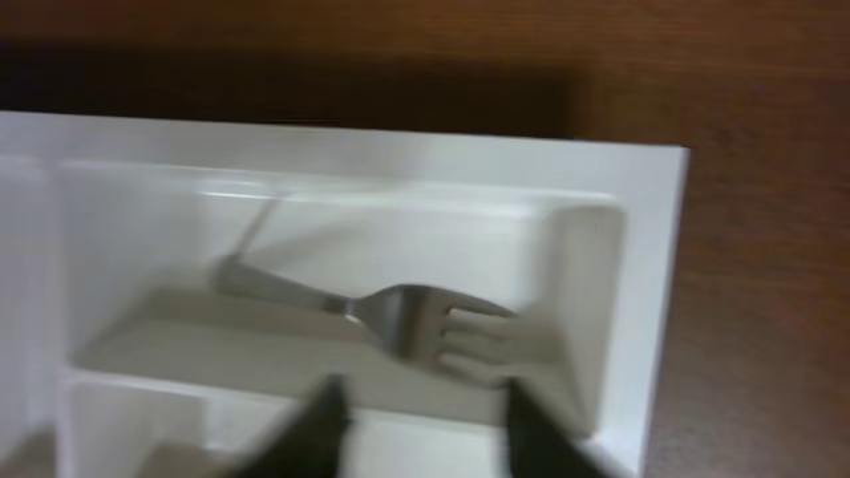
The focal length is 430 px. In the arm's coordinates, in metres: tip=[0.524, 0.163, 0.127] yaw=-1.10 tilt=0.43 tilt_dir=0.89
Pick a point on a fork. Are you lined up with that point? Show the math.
Fork: at (405, 314)
Going straight down, the gripper lands at: (467, 299)
Offset right in the image ≈ -0.031 m
Offset up in the image ≈ -0.008 m
Image right, in the arm's axes = (cos(yaw), sin(yaw)) = (cos(-1.10), sin(-1.10)) = (0.454, -0.891)
Image up, in the arm's axes = (-sin(yaw), cos(yaw)) = (0.891, 0.454)
Move = offset right × image right + offset up × image up = -0.031 × (0.454, -0.891) + (-0.008) × (0.891, 0.454) = (-0.021, 0.024) m
Target = tip + move = (0.524, 0.163) + (-0.021, 0.024) = (0.503, 0.187) m
Length of the move = √((-0.021)² + 0.024²) = 0.032 m
Lined up (within 0.02 m)? 0.032 ≥ 0.02, so no
